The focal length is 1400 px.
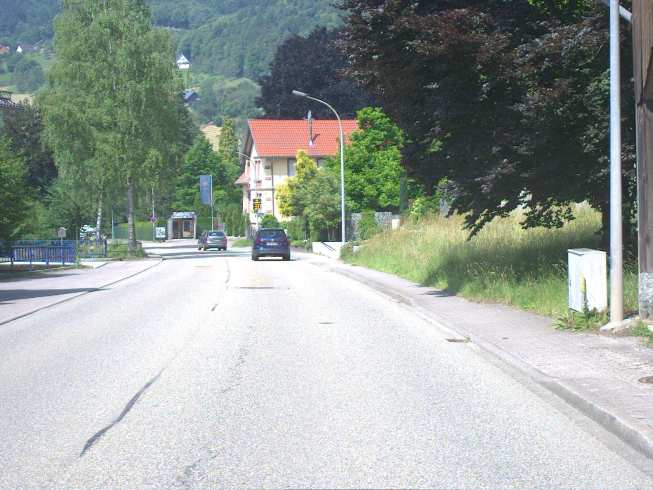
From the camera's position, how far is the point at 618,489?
8045 millimetres

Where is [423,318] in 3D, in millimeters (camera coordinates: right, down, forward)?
(1559, 1176, 22495)

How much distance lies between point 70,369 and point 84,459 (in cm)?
596

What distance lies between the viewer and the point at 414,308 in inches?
998

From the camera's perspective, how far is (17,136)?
2058 inches

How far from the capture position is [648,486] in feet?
27.0

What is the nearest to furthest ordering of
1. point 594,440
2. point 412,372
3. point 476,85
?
point 594,440, point 412,372, point 476,85

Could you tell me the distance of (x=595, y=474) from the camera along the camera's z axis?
855 centimetres

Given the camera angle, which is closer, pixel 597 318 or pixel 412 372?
pixel 412 372

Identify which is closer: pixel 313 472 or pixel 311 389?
pixel 313 472

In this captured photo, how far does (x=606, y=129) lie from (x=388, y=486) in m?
15.5

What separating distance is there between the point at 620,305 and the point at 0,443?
33.5 ft

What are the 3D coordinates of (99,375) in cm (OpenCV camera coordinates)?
(-225, 129, 1393)

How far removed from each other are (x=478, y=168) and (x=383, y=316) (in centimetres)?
419

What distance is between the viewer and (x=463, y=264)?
3040cm

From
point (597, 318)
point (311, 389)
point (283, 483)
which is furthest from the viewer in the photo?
point (597, 318)

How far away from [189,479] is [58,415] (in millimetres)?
2983

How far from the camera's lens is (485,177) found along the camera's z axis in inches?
960

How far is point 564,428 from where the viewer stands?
1044 cm

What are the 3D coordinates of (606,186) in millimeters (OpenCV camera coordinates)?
(4735, -986, 23552)

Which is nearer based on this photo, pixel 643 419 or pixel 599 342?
pixel 643 419

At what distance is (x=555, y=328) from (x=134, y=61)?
2314 inches

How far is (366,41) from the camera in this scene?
2518 centimetres
